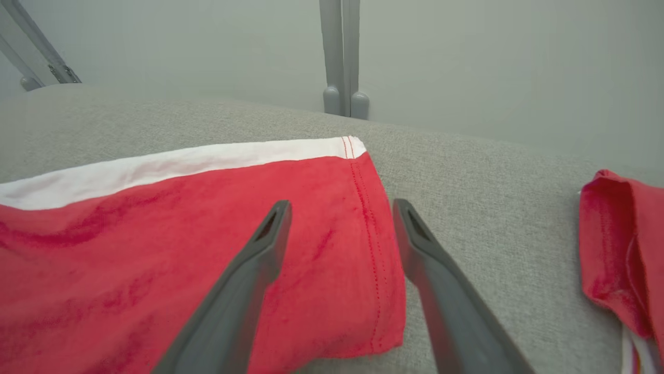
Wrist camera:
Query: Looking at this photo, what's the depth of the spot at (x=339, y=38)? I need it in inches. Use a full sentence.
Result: The distance between the lens and the spot at (x=339, y=38) is 19.3 in.
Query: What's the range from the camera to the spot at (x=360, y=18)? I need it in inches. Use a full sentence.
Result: The camera is separated from the spot at (x=360, y=18) by 17.6 in.
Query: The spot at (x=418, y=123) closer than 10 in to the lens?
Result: nope
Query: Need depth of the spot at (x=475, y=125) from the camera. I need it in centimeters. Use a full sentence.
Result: In this image, the depth of the spot at (x=475, y=125) is roughly 51.2 cm.
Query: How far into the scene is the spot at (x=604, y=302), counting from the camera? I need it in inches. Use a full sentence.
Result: Relative to the camera, the spot at (x=604, y=302) sits at a depth of 5.1 in.
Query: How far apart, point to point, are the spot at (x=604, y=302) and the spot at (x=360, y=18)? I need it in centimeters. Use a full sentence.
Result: Between the spot at (x=604, y=302) and the spot at (x=360, y=18), the distance is 48.7 cm.
